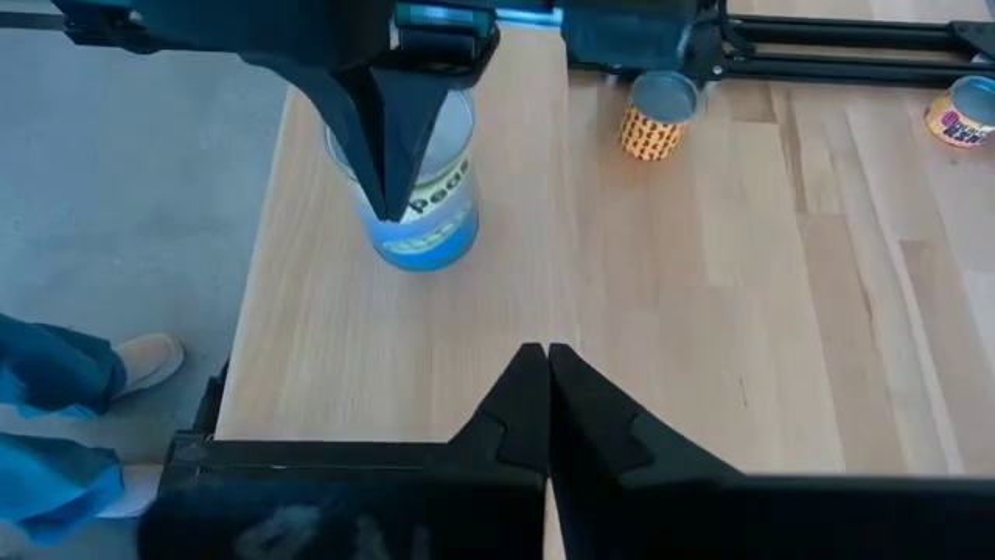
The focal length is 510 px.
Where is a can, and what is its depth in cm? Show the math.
Pixel: (961, 111)
Opposite edges: (960, 80), (960, 147)
Size in the image = 147 − 80 = 67 px
Real size ≈ 6.7 cm
Distance from the camera = focal length × real size ÷ size in the image = 510 × 6.7 ÷ 67 = 51.0 cm
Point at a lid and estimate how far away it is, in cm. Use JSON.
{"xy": [454, 122], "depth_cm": 21.6}
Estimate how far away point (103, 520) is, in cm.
107.5
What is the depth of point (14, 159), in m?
1.429
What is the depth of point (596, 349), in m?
0.435
